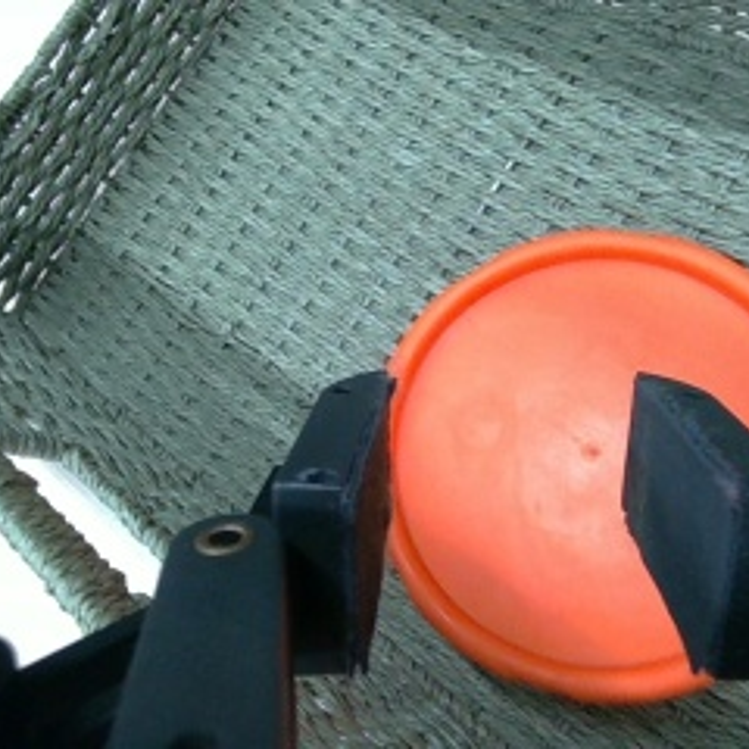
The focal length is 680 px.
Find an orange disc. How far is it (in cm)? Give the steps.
Pixel: (591, 307)
Edge pixels: (622, 232), (622, 700)
Apparent size = 700 - 232 = 468 px
Real size: about 14.9 cm
Depth = focal length * real size / apparent size = 680 * 14.9 / 468 = 21.6 cm
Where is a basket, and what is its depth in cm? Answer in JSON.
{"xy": [101, 257], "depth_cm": 33.3}
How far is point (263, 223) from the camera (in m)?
0.308
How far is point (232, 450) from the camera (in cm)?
28.5
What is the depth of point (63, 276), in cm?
33.8
